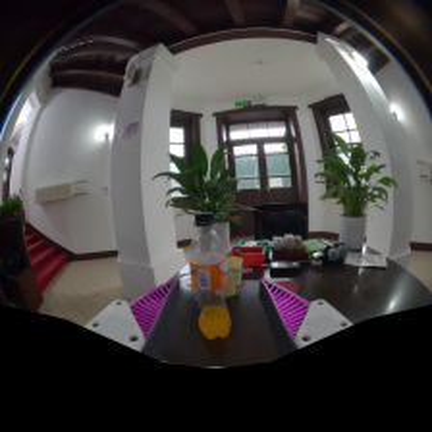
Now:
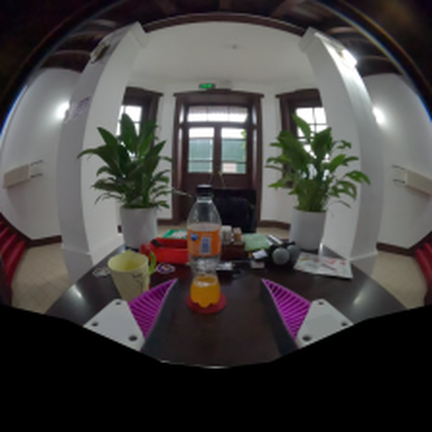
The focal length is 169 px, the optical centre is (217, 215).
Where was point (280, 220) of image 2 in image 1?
[327, 231]
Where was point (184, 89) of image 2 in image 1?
[222, 108]
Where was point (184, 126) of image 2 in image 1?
[228, 145]
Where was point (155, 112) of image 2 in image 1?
[198, 133]
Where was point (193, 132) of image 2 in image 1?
[238, 149]
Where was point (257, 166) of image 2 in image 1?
[302, 179]
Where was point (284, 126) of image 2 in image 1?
[321, 136]
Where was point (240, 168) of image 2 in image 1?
[286, 182]
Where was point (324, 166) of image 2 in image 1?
[361, 176]
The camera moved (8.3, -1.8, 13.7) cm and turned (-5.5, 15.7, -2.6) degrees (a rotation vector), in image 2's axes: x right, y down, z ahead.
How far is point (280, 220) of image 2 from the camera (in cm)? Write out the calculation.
Same point in image 1: (327, 231)
Lens distortion: too large to triangulate
Estimated depth ≈ 358.4 cm
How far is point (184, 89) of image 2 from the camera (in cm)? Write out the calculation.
Same point in image 1: (222, 108)
Lens distortion: too large to triangulate
Estimated depth ≈ 306.7 cm
